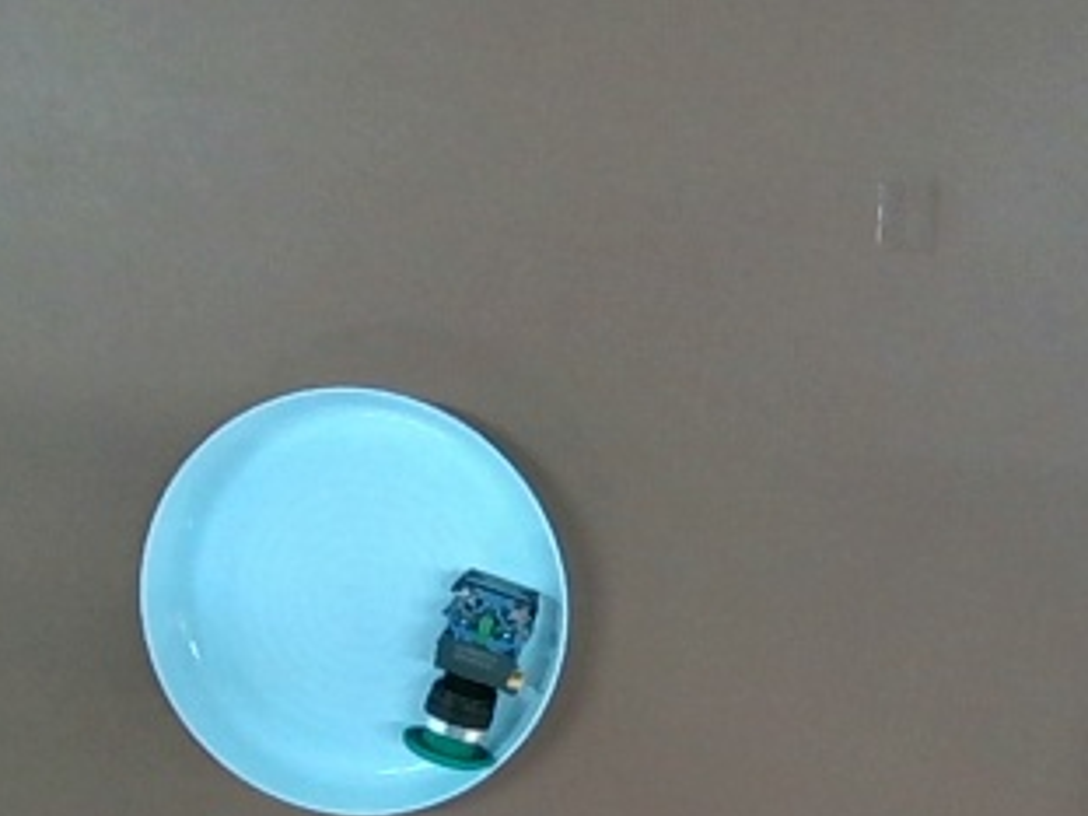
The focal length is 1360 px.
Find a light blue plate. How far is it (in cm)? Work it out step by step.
Pixel: (313, 534)
Opposite edges: (355, 390), (355, 814)
Apparent size = 814 - 390 = 424 px
Real size ≈ 18.4 cm
Distance = focal length · real size / apparent size = 1360 · 18.4 / 424 = 59.0 cm
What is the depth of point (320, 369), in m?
0.578
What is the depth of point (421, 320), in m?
0.570
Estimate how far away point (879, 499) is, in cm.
56.2
